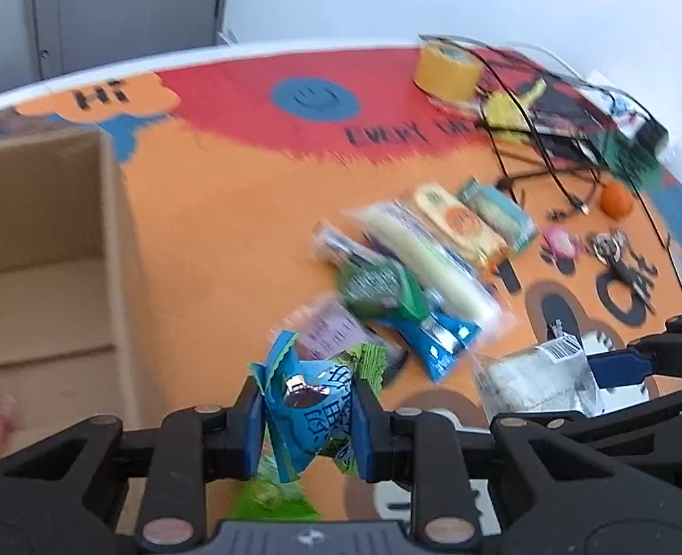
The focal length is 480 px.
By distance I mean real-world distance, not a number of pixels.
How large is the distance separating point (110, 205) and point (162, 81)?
12.50 inches

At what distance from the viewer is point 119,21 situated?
1594 mm

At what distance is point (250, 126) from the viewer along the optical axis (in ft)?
1.384

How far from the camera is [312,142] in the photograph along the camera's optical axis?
429mm

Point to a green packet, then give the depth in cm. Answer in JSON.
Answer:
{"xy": [272, 496], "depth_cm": 20.9}

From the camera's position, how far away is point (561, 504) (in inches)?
2.47

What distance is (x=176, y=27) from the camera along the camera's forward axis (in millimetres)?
1773

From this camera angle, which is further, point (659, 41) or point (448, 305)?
point (659, 41)

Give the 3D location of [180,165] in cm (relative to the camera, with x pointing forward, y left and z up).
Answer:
(36.8, 13.0, 9.2)

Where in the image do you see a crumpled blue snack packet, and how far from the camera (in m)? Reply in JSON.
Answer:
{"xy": [307, 405], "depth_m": 0.135}

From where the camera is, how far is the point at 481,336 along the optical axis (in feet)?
1.030

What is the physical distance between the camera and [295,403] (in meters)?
0.135

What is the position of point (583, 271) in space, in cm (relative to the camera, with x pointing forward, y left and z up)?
(41.3, -22.9, 0.6)

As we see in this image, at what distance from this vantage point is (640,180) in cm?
58.5

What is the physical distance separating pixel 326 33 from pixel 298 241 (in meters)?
1.223

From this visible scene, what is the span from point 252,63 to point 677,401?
0.516m

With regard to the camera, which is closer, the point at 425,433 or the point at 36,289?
the point at 425,433

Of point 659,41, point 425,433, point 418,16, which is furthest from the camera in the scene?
point 418,16

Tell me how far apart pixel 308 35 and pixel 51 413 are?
147.4cm
